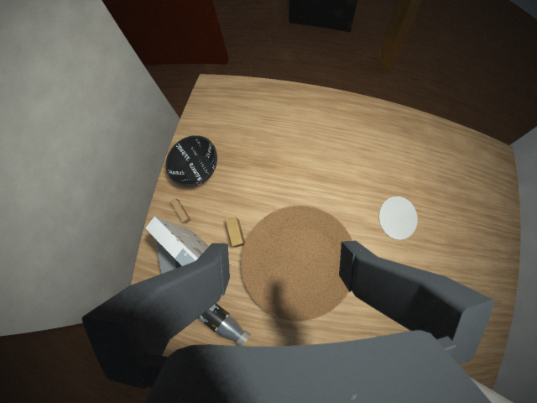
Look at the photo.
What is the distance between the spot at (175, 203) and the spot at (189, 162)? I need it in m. 0.09
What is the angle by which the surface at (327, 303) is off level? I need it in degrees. 28
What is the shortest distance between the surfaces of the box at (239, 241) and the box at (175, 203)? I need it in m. 0.08
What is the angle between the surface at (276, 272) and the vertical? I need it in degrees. 90
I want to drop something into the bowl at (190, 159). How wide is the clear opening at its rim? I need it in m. 0.10
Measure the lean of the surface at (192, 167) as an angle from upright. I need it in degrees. 90
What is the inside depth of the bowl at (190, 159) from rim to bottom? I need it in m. 0.04
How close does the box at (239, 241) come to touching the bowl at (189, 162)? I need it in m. 0.08
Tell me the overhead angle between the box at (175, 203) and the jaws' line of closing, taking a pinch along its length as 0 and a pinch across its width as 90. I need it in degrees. 54
